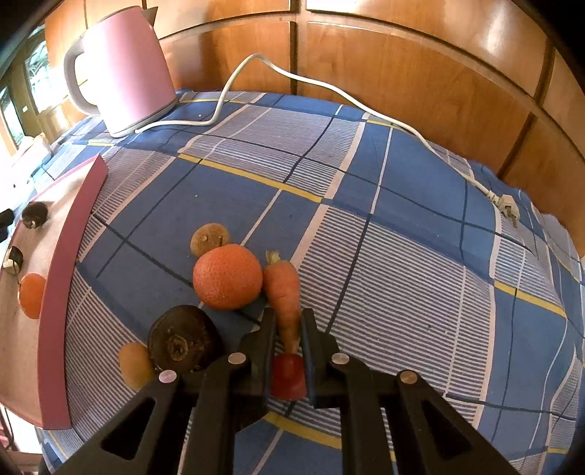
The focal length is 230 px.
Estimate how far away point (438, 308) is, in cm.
13.2
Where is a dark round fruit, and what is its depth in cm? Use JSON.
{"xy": [182, 339], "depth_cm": 9.8}
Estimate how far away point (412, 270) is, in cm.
14.7
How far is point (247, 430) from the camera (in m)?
0.092
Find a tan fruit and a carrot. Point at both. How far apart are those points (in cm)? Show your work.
Tan fruit: pixel (210, 238), depth ≈ 13.4 cm
Carrot: pixel (283, 292), depth ≈ 11.9 cm
Difference across the image ≈ 5.5 cm
Depth difference = 13.4 - 11.9 = 1.5 cm
Straight-line distance = √(difference across the image² + depth difference²) = √(5.5² + 1.5²) = 5.7 cm
